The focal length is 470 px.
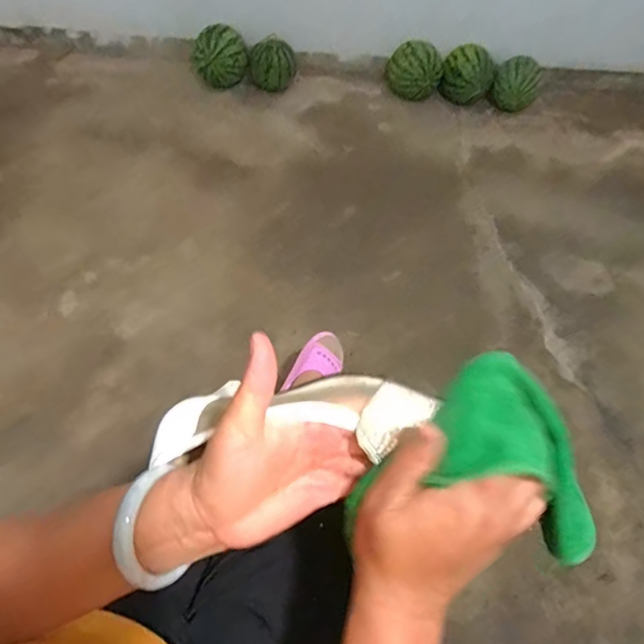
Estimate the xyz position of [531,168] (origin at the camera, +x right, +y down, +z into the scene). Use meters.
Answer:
(0.754, -0.554, 1.703)

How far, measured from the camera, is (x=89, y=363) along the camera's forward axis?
1169 mm

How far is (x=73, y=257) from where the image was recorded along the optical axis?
142.0 centimetres

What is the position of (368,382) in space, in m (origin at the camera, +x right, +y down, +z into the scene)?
(0.030, 0.040, 0.307)

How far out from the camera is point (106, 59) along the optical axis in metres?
1.681

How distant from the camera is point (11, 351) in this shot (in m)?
1.324

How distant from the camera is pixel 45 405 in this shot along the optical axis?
1.133m

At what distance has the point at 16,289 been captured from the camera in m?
1.300

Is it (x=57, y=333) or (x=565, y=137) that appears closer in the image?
(x=57, y=333)

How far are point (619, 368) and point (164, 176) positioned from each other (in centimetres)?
149.5

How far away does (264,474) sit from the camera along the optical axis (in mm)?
285

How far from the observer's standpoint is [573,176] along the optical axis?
170.4 cm

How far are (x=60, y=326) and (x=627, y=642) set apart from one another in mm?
1542

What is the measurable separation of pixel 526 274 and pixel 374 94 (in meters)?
0.889

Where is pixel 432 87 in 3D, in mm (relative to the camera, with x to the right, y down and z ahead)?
(409, -868, 1750)

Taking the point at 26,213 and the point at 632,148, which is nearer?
the point at 26,213

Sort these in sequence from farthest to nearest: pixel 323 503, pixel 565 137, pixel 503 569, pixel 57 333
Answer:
pixel 565 137 > pixel 57 333 > pixel 503 569 > pixel 323 503

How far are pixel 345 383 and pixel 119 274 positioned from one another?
1.276 m

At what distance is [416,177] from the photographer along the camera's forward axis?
65.20 inches

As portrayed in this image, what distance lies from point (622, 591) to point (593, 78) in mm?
1735

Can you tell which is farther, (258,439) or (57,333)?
(57,333)

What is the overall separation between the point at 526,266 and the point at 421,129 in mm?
658

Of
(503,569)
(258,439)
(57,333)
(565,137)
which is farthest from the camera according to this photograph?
(565,137)
